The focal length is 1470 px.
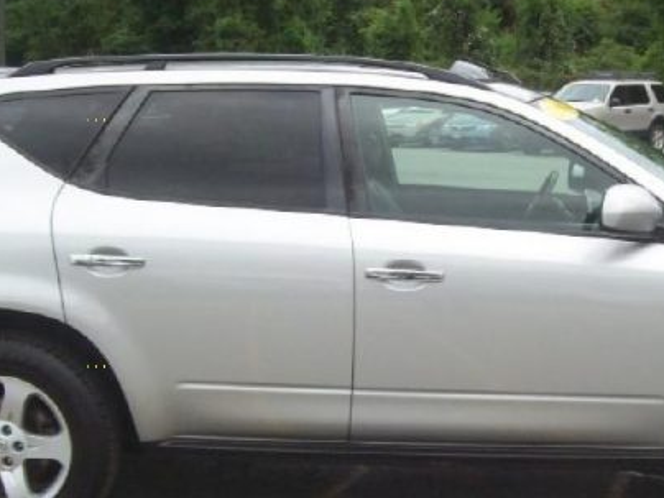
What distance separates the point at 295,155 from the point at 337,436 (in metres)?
1.02

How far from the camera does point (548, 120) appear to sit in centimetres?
527

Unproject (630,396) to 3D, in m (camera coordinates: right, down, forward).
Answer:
(1.03, 0.51, 5.03)

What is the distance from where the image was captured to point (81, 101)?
551 cm

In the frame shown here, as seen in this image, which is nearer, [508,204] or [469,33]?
[508,204]

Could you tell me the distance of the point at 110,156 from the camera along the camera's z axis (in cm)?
539

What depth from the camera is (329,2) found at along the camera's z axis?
53.6 meters

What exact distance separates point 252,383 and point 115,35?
48017 millimetres

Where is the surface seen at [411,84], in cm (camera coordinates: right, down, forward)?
(29, -60, 535)

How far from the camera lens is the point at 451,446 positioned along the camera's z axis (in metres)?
5.13

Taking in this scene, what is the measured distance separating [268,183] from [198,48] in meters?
44.5

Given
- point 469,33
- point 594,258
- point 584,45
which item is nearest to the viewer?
point 594,258

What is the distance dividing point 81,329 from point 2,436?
0.47m

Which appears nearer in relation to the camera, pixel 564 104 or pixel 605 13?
pixel 564 104

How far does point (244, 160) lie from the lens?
534cm

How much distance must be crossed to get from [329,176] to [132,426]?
114 centimetres

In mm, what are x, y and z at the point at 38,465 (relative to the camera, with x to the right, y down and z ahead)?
(-1038, 770, 5274)

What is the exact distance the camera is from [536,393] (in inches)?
199

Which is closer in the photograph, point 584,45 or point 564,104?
point 564,104

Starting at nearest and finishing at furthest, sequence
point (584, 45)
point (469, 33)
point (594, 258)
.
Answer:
point (594, 258)
point (469, 33)
point (584, 45)

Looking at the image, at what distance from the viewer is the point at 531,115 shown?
5.26 metres

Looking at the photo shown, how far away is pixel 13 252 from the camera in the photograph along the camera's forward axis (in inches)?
206

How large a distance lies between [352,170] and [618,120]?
31.3m
